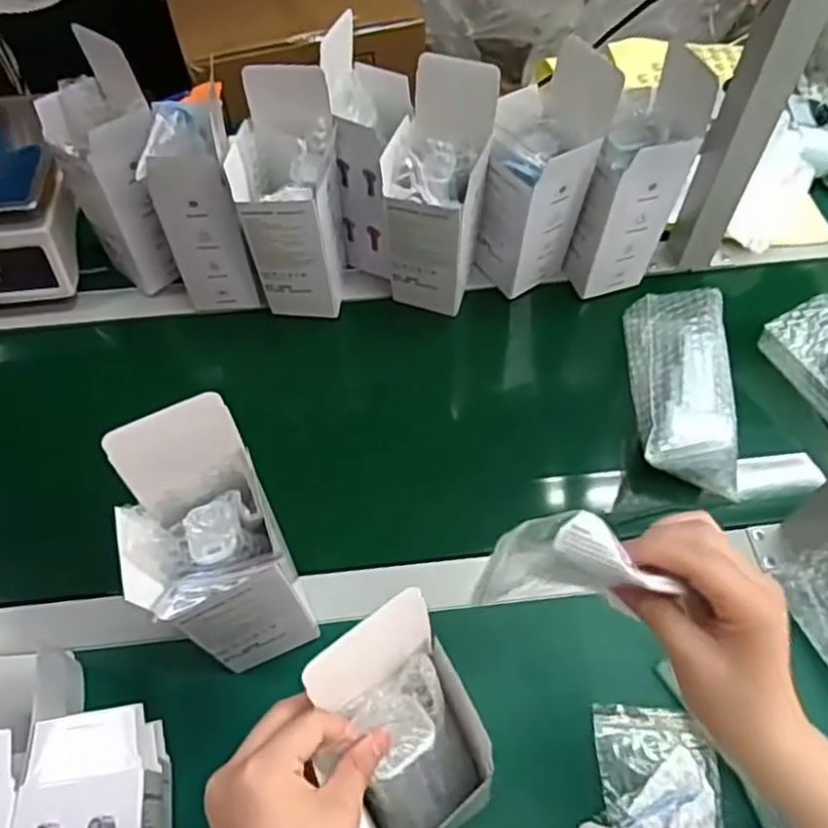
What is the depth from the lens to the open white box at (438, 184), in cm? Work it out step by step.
Edge pixels: (451, 56), (411, 306)
Real span across the view ~ 23.9 cm
Span in pixels = sqrt((451 - 411)**2 + (306 - 56)**2) = 253 px
Focal length ~ 690 px
Depth = focal length * real span / span in pixels = 690 * 23.9 / 253 = 65.2 cm
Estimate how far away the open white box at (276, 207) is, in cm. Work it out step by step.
Edge pixels: (271, 64), (292, 315)
Real span across the view ~ 24.1 cm
Span in pixels = sqrt((292 - 271)**2 + (315 - 64)**2) = 252 px
Depth = focal length * real span / span in pixels = 690 * 24.1 / 252 = 66.0 cm
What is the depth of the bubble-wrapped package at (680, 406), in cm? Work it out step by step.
Edge pixels: (680, 291), (705, 492)
Real span across the view ~ 19.1 cm
Span in pixels = sqrt((705 - 680)**2 + (492 - 291)**2) = 203 px
Depth = focal length * real span / span in pixels = 690 * 19.1 / 203 = 64.9 cm
